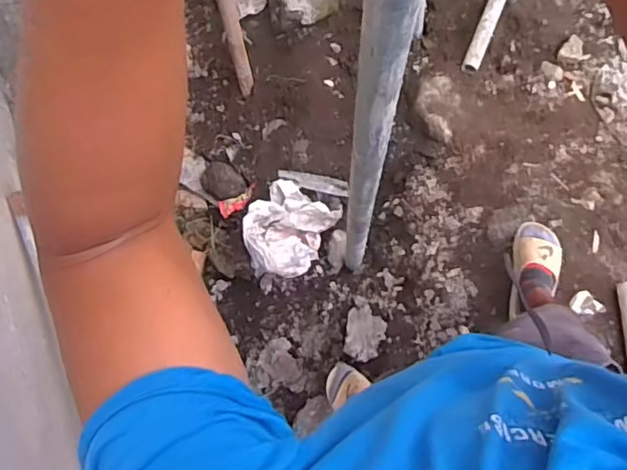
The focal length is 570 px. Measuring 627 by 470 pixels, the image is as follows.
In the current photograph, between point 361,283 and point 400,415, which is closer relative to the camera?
point 400,415

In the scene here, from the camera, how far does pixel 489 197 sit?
1585mm

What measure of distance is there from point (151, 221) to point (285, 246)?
129.0cm

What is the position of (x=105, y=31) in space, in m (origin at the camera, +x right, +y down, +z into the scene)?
(-0.083, -0.082, 0.222)

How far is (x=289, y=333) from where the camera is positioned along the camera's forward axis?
1604mm

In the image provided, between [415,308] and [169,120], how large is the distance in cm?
131.0

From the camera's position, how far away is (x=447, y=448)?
0.297 meters

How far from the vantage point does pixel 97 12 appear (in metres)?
0.217

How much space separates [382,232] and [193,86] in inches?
33.48

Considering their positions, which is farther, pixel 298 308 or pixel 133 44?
pixel 298 308

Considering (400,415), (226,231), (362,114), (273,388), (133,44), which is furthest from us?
(226,231)

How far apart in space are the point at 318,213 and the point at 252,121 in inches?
17.01

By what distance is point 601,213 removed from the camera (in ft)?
4.943

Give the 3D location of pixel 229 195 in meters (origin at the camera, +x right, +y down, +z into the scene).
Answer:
(-0.263, -0.126, 1.770)

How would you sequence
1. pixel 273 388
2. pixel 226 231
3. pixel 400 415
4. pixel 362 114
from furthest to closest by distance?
pixel 226 231, pixel 273 388, pixel 362 114, pixel 400 415

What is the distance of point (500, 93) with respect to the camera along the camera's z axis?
1673 mm

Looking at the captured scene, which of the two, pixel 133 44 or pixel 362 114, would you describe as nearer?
pixel 133 44

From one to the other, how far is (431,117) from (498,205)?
303 mm

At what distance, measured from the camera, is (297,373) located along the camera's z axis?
61.01 inches

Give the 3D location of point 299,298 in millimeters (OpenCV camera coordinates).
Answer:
(-40, 176, 1631)

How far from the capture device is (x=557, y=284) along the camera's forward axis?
1.398m

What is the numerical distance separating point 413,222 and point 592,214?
458 mm

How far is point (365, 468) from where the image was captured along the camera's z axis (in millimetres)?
276
